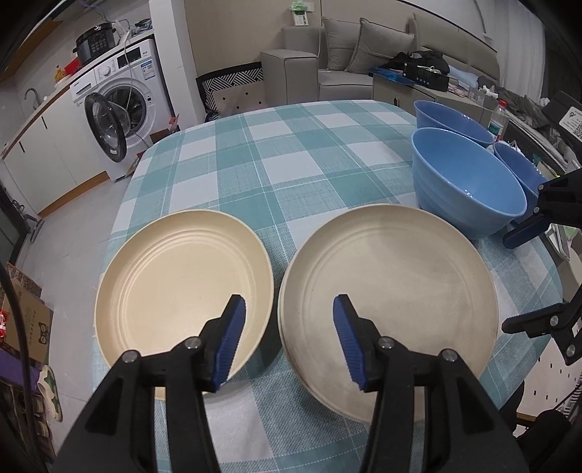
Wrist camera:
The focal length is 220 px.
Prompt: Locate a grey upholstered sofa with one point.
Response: (349, 62)

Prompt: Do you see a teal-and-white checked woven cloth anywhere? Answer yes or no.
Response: yes

